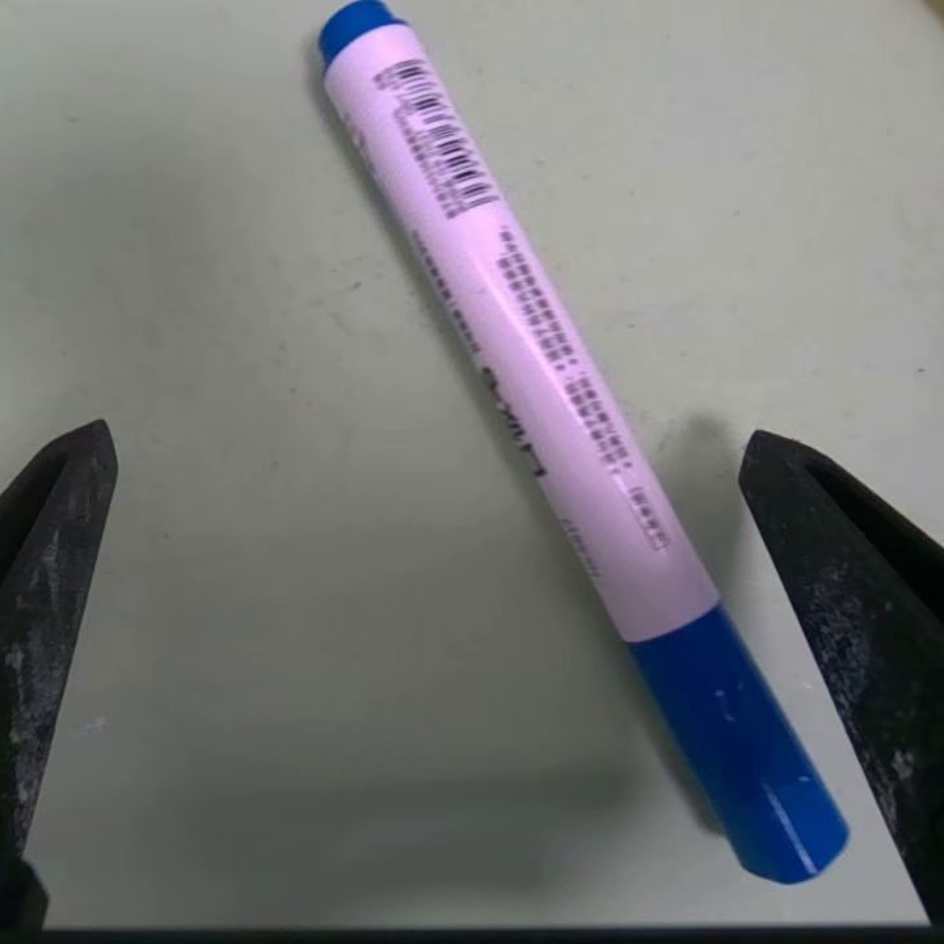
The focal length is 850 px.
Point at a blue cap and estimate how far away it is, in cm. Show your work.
Location: (784, 827)
Endpoints: (679, 629), (811, 876)
Apparent size = √((811 − 679)² + (876 − 629)²) = 280 px
Real size ≈ 3.9 cm
Depth = focal length × real size ÷ apparent size = 850 × 3.9 ÷ 280 = 11.8 cm
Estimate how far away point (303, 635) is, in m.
0.139
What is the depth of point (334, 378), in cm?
14.1
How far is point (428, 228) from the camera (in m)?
0.130
